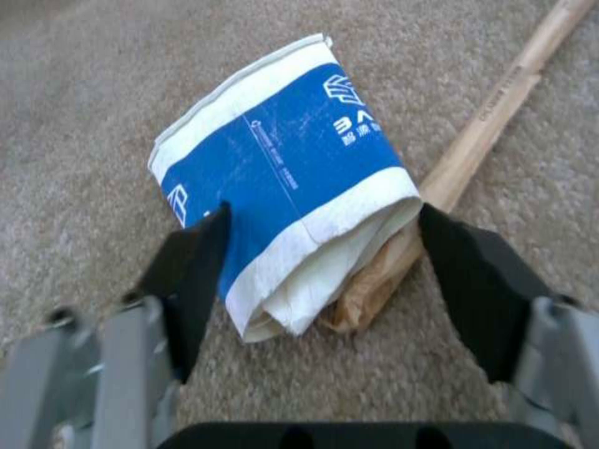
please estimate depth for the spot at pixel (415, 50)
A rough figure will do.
That's 0.21 m.

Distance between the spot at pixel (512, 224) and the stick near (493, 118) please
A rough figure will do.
They're about 0.04 m apart.

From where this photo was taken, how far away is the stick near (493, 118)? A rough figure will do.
It's roughly 0.15 m from the lens.

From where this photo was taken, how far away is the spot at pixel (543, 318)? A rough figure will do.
Maybe 0.07 m.

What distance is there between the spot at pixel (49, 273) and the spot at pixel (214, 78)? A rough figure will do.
The distance is about 0.16 m.

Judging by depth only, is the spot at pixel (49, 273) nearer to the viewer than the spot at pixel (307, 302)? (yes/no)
no

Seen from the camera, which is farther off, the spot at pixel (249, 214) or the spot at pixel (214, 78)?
The spot at pixel (214, 78) is the farther one.

